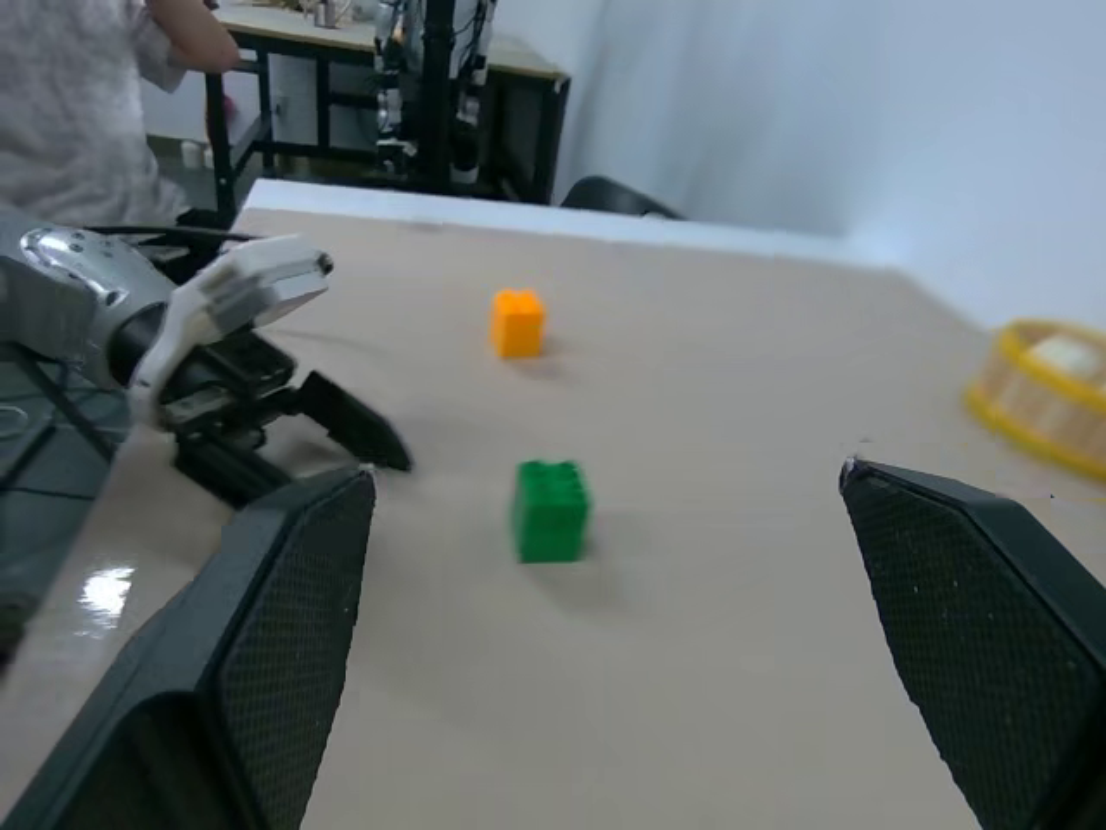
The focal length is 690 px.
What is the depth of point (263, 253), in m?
0.29
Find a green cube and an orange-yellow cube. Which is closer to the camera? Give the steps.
Green cube: at (550, 510), depth ≈ 30.3 cm
Orange-yellow cube: at (519, 322), depth ≈ 47.0 cm
Compare the depths: 30.3 < 47.0
Closer: green cube
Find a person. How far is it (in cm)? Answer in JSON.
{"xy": [85, 104], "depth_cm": 98.8}
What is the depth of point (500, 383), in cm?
45.7
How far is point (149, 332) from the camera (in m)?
0.31
